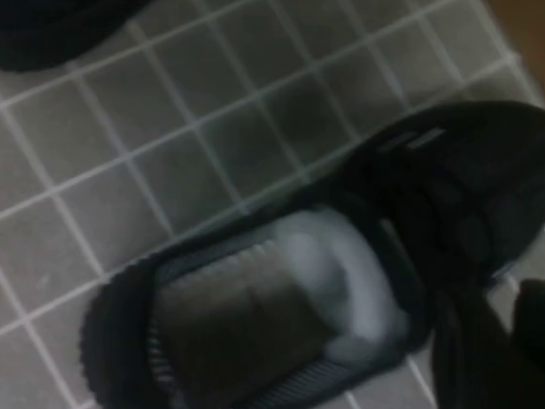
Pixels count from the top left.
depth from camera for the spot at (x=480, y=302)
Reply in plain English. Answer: 10.0 cm from the camera.
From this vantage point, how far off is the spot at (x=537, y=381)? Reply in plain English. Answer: 6.5 cm.
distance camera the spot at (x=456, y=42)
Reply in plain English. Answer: 35.5 cm or so.
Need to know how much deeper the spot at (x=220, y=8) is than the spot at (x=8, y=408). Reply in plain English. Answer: Estimated 6.1 cm.
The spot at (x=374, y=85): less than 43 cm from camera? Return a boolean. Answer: true
